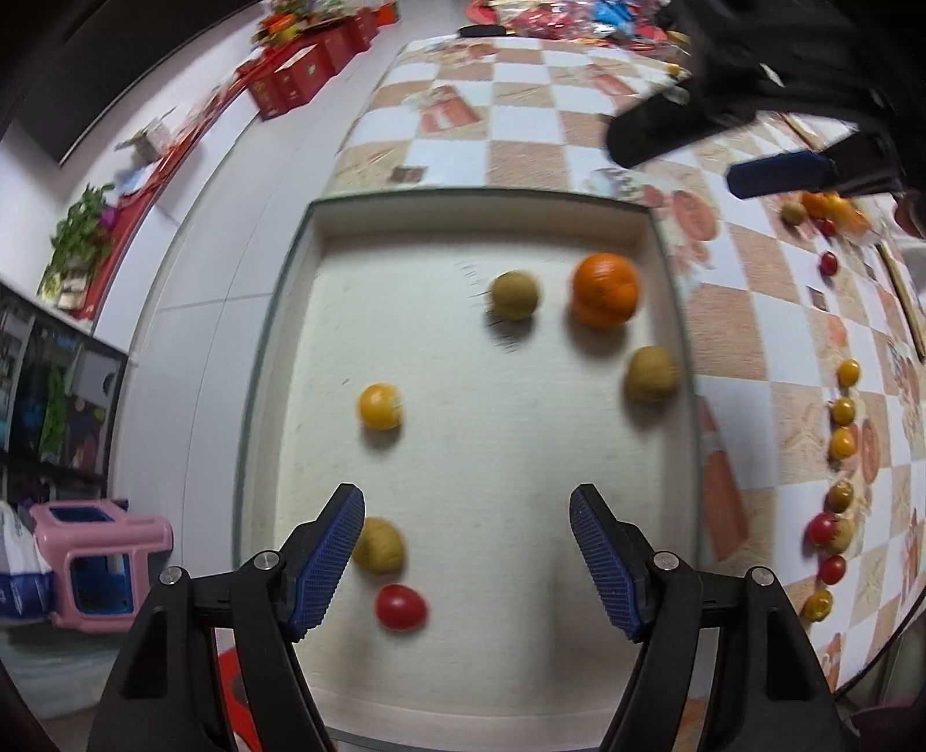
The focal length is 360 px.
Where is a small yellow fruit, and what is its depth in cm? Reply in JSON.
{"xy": [381, 400], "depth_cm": 15.9}
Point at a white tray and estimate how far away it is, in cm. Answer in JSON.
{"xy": [519, 413], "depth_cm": 17.4}
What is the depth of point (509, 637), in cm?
14.4
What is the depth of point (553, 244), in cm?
20.0
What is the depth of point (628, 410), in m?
0.171
